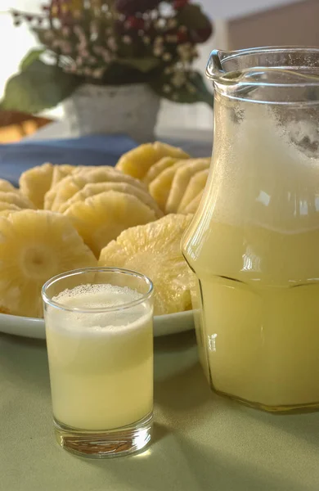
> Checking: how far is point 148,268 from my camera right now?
Around 65.7 cm.
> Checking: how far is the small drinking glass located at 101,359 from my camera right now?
Around 55.3 cm.
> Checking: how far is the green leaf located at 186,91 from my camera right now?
Around 118.3 cm.
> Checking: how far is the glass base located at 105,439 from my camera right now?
Around 55.9 cm.
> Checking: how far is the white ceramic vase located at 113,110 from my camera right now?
Around 116.1 cm.
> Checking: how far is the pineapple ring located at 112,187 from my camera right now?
Around 75.3 cm.
